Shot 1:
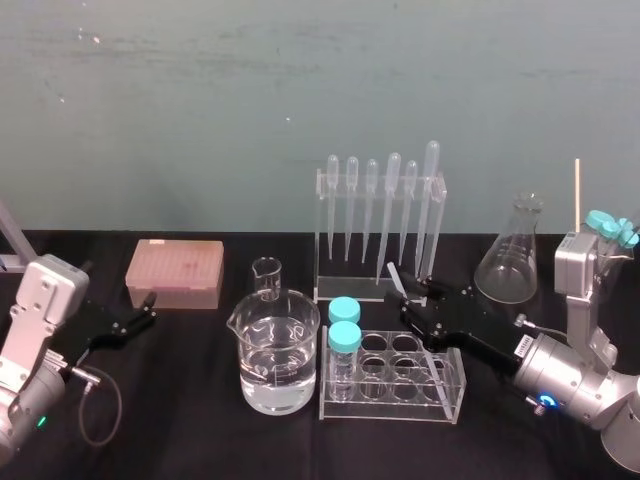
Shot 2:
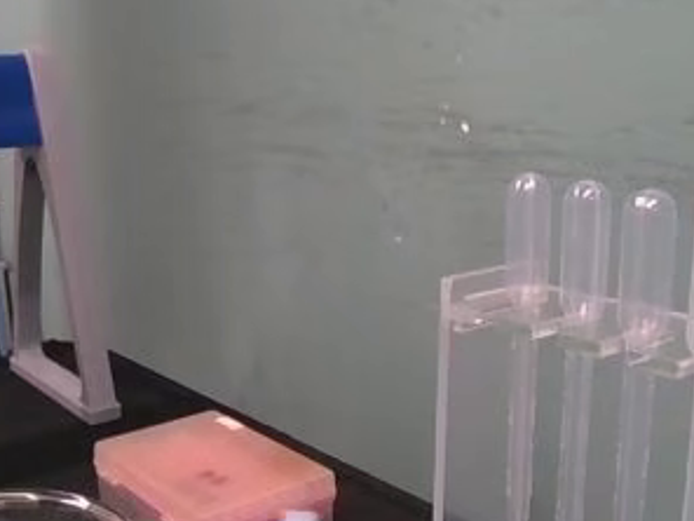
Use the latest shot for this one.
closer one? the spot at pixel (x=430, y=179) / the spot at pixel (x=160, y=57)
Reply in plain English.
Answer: Looking at the spot at pixel (x=430, y=179) and the spot at pixel (x=160, y=57), the camera sits closer to the spot at pixel (x=430, y=179).
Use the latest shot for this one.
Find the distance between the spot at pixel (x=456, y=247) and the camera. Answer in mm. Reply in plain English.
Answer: Judging by eye, the spot at pixel (x=456, y=247) is 874 millimetres from the camera.
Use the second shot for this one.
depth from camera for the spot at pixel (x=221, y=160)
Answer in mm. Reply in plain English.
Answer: The depth of the spot at pixel (x=221, y=160) is 1147 millimetres.
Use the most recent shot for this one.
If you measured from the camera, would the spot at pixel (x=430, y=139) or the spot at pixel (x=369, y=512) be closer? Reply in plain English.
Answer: Of the spot at pixel (x=430, y=139) and the spot at pixel (x=369, y=512), the shallower in depth is the spot at pixel (x=369, y=512).
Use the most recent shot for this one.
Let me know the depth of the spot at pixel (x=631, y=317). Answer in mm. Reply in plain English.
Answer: The spot at pixel (x=631, y=317) sits 267 millimetres from the camera.
